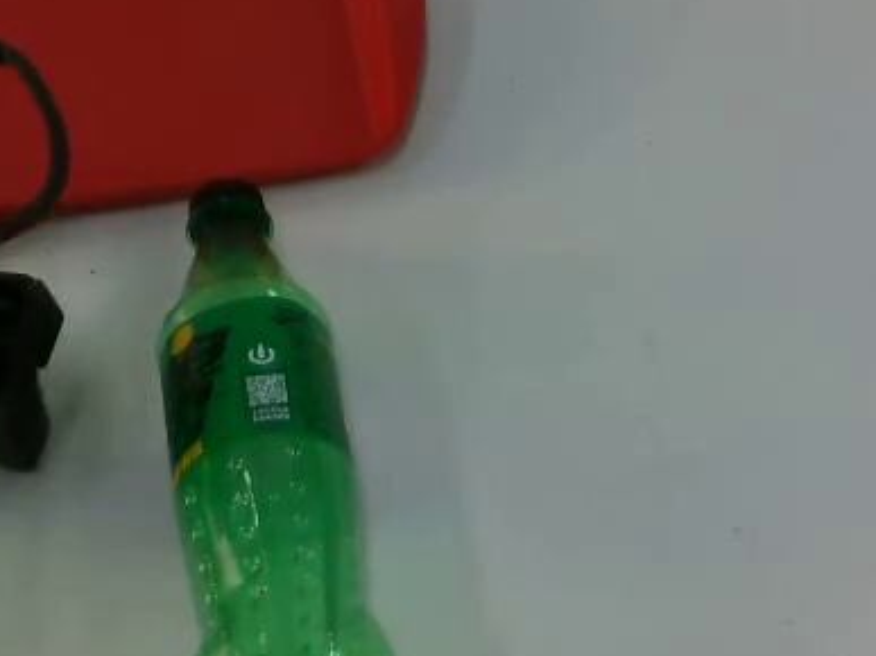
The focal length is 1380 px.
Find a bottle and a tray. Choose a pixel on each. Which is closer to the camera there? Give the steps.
Bottle: at (259, 453), depth ≈ 41.7 cm
Tray: at (213, 7), depth ≈ 65.6 cm
Comparison: 41.7 < 65.6
Answer: bottle
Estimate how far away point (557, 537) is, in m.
0.464
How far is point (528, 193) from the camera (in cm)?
57.2
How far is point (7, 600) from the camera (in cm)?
46.0
